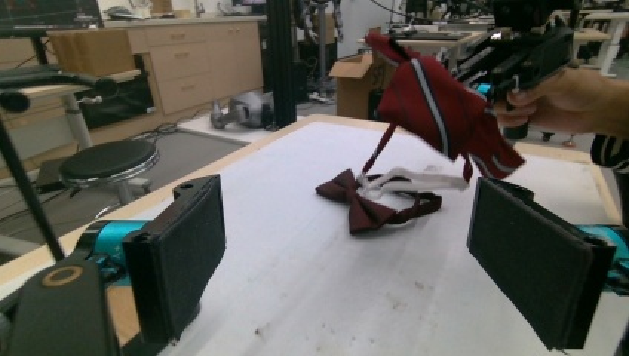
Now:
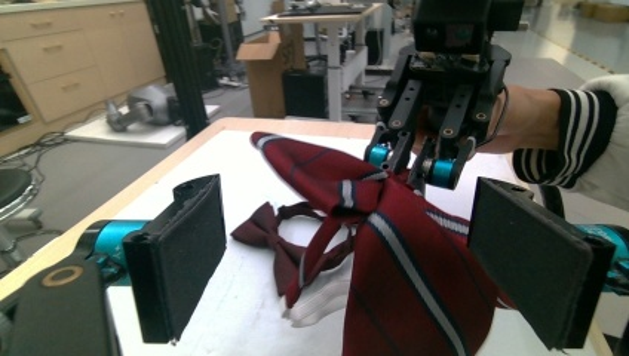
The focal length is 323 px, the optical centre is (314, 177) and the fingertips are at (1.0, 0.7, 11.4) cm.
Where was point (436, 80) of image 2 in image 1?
[506, 48]
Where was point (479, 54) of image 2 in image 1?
[545, 27]
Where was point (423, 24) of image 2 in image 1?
[500, 3]
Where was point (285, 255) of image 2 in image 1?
[360, 206]
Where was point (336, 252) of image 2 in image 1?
[403, 213]
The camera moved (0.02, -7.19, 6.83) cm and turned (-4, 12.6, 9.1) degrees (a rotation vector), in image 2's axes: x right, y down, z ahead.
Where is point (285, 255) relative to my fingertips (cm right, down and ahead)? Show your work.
Same point in image 1: (360, 206)
Lens distortion: small
Corrected for the turn = (360, 206) rotated by (4, -12.6, -9.1) degrees = (291, 181)
Parallax in y = 181 − 255 = -74 px
Pixels from centre = 181 − 177 = 4 px
Depth = (focal length × move down − pixels from centre × move ahead) ÷ parallax = (323 × (-7.19) − 4 × 6.83) ÷ (-74) = (-2322.37 − 27.32) ÷ (-74) = -2349.69 ÷ (-74) = 31.8 cm
Right of the camera = (x − centre x) × depth ÷ focal length = (285 − 314) × 31.8 ÷ 323 = -2.9 cm
Down from the camera = (y − centre y) × depth ÷ focal length = (255 − 177) × 31.8 ÷ 323 = 7.7 cm
From the fingertips = (right, down, depth) − fingertips = (-2.9, 7.7, 31.8) − (1.0, 0.7, 11.4) = (-3.9, 7.0, 20.4) cm
Between the fingers? no
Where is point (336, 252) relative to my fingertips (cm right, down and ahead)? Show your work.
Same point in image 1: (403, 213)
Lens distortion: small
Corrected for the turn = (403, 213) rotated by (4, -12.6, -9.1) degrees = (332, 181)
Parallax in y = 181 − 252 = -71 px
Pixels from centre = 181 − 177 = 4 px
Depth = (focal length × move down − pixels from centre × move ahead) ÷ parallax = (323 × (-7.19) − 4 × 6.83) ÷ (-71) = (-2322.37 − 27.32) ÷ (-71) = -2349.69 ÷ (-71) = 33.1 cm
Right of the camera = (x − centre x) × depth ÷ focal length = (336 − 314) × 33.1 ÷ 323 = 2.3 cm
Down from the camera = (y − centre y) × depth ÷ focal length = (252 − 177) × 33.1 ÷ 323 = 7.7 cm
From the fingertips = (right, down, depth) − fingertips = (2.3, 7.7, 33.1) − (1.0, 0.7, 11.4) = (1.3, 7.0, 21.7) cm
Between the fingers? no
